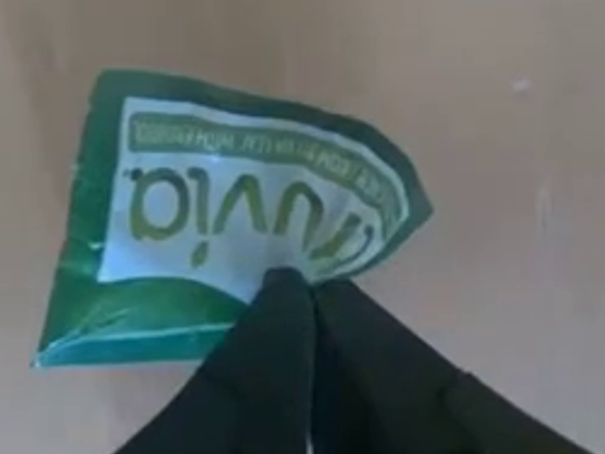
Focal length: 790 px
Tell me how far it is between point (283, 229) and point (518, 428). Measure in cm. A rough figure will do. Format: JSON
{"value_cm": 5}
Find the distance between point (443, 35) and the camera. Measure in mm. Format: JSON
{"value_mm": 111}
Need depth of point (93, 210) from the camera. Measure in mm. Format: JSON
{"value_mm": 110}
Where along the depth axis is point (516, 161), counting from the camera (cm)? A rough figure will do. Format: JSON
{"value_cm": 12}
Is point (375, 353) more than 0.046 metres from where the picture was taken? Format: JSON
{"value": true}
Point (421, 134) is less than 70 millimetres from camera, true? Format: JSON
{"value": false}
